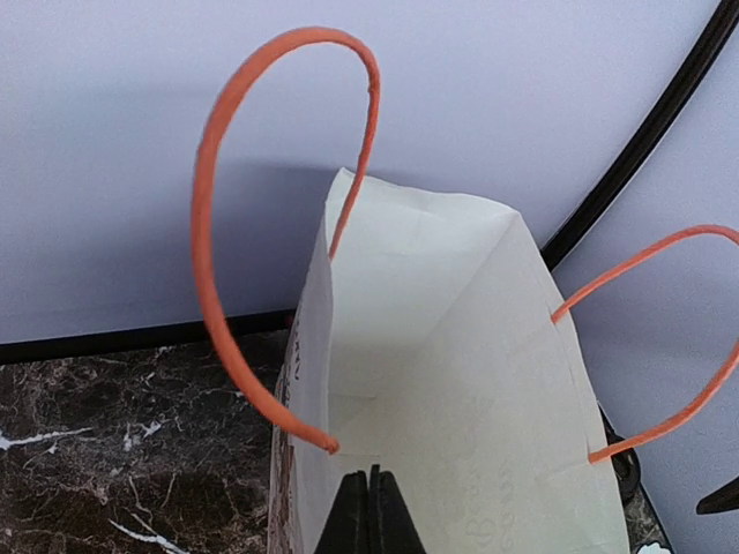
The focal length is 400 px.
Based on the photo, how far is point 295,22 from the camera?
0.215m

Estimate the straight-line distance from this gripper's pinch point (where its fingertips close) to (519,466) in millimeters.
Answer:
130

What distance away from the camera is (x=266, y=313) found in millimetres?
453

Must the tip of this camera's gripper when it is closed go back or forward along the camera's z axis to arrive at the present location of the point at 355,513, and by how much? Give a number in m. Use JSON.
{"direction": "back", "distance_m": 0.021}

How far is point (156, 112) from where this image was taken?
224 mm

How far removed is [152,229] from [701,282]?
68.2 centimetres

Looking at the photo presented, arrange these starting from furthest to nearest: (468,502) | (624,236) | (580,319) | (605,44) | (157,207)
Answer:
1. (580,319)
2. (624,236)
3. (605,44)
4. (157,207)
5. (468,502)

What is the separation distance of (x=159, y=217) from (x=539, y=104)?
381 millimetres

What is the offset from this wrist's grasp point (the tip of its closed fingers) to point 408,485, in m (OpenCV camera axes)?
(0.039, 0.121, 0.211)

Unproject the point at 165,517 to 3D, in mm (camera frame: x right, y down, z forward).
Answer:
(-168, 207, 271)

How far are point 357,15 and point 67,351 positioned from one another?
1.339ft

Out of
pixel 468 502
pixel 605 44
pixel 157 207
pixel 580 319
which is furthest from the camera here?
pixel 580 319

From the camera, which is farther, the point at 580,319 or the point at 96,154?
the point at 580,319

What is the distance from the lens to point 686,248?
444 millimetres

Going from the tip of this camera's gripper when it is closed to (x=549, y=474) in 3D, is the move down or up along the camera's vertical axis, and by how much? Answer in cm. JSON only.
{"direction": "down", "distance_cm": 3.9}

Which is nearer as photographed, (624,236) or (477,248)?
(477,248)

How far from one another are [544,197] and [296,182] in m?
0.368

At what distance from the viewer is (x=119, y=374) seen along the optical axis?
33.8 centimetres

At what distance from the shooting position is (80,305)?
0.320 metres

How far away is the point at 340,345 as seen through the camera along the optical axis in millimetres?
321

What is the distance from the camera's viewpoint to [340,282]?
0.260 meters

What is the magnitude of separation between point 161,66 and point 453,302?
0.258 metres

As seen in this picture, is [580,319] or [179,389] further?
[580,319]

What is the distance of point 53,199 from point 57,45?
0.118m

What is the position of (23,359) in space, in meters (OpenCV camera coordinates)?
(-0.348, 0.084, 0.301)

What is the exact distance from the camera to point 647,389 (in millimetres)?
507

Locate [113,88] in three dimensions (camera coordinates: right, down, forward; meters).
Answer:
(-0.155, -0.120, 0.196)
